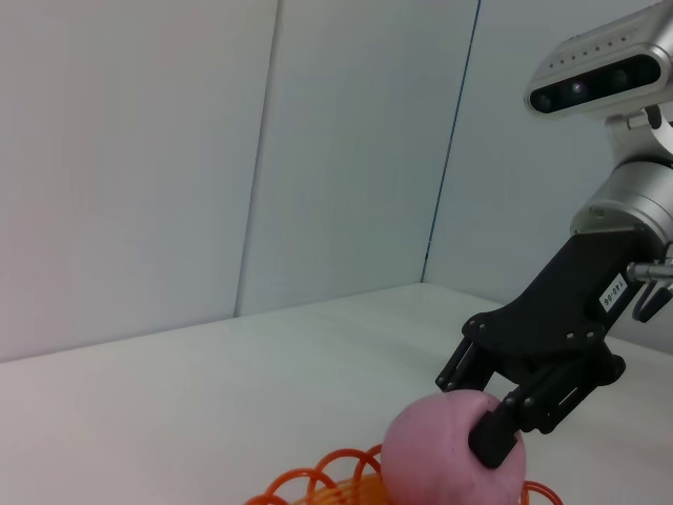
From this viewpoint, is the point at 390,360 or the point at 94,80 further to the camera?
the point at 390,360

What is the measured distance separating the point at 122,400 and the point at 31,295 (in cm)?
10.5

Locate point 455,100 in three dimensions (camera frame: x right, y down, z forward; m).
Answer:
(0.159, -0.195, 0.808)

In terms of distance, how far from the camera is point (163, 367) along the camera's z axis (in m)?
0.480

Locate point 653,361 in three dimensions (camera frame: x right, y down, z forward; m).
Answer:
(0.348, 0.114, 0.695)

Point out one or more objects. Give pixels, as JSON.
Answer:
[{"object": "peach", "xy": [449, 457]}, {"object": "basket", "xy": [337, 480]}]

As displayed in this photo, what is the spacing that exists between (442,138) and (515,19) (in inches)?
6.37

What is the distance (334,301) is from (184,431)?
1.167 feet

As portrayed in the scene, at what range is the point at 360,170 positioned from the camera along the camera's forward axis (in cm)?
69.7

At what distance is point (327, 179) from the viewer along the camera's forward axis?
0.659 meters

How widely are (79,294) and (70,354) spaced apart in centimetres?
4.5

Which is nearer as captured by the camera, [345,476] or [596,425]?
[345,476]

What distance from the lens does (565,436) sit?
474 mm

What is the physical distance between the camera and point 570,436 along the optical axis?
0.475 m

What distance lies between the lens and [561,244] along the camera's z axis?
77.6cm

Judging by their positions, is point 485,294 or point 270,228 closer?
point 270,228

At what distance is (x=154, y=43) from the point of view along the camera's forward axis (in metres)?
0.465

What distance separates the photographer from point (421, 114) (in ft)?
2.481
